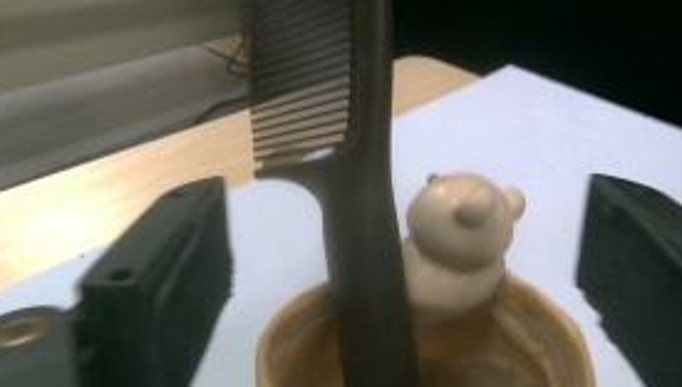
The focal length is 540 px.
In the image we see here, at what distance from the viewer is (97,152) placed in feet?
4.750

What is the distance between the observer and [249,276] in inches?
9.45

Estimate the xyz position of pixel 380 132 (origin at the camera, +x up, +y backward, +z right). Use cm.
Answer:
(1.0, -9.0, 0.7)

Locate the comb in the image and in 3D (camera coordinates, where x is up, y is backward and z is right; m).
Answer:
[323, 43], at (0.026, -0.094, -0.003)

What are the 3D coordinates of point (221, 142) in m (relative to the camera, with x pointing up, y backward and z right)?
(0.035, -0.372, -0.082)

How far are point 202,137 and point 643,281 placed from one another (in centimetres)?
33.1

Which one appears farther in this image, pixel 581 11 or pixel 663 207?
pixel 581 11

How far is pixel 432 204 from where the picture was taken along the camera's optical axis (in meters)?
0.128

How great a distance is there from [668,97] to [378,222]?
0.845 metres

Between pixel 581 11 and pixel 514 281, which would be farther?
pixel 581 11

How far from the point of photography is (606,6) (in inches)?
31.90

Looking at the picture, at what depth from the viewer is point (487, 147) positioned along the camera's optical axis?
35.8cm

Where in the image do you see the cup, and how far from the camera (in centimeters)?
(556, 360), 12.9 centimeters

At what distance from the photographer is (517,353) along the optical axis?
0.144 m

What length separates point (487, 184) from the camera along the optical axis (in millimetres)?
129

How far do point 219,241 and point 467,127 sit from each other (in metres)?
0.314

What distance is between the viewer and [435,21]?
1063 mm

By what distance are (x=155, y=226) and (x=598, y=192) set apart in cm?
7.5

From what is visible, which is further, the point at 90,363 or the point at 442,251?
the point at 442,251
